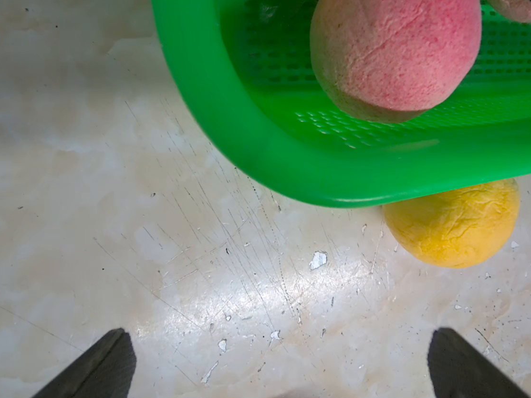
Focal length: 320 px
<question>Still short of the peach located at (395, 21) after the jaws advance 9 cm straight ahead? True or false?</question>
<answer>false</answer>
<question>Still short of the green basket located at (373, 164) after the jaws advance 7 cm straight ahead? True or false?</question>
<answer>false</answer>
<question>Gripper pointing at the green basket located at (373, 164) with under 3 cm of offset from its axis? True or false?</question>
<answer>false</answer>
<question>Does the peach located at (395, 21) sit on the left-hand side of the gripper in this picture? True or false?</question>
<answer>false</answer>
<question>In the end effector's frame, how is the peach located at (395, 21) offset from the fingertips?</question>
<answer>4.3 cm right, then 8.1 cm up, then 6.3 cm forward</answer>
